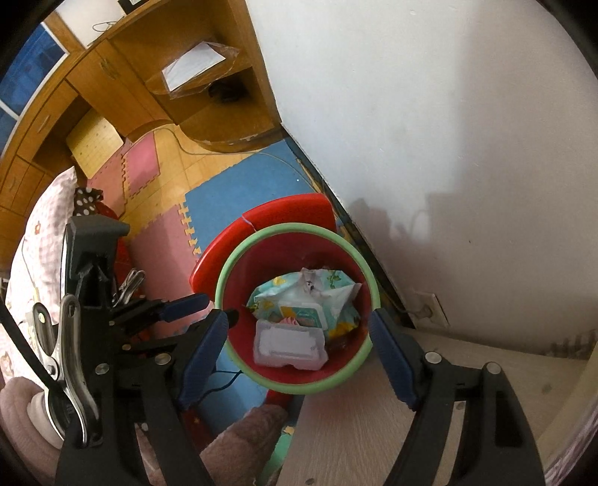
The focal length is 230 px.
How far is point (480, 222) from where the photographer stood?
20.0 cm

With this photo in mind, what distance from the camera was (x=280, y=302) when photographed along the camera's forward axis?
1.332 feet

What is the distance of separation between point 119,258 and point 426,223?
1106mm

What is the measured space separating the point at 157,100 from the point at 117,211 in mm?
681

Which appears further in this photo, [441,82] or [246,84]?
[246,84]

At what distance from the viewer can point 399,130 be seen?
0.254 m

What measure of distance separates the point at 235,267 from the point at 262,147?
2.581 feet

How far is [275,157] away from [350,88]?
0.706 metres

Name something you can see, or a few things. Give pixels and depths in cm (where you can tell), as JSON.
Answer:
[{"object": "pale wooden tabletop", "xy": [374, 430], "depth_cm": 26.3}, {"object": "wall socket", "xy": [432, 305], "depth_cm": 41.5}, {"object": "clear white plastic tray", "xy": [288, 342]}]

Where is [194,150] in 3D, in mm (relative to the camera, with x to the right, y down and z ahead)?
(-539, -520, 1031)

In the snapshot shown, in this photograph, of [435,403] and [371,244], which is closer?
[435,403]

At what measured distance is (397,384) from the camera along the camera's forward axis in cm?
7.2

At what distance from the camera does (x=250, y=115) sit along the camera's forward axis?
89.0 cm

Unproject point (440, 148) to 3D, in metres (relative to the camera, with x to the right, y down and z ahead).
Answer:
(0.160, -0.114, 0.205)

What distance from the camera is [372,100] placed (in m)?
0.263

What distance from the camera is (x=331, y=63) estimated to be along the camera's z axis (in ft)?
0.907

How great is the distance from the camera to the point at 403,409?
280mm

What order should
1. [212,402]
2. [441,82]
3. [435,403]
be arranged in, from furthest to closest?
[212,402], [441,82], [435,403]
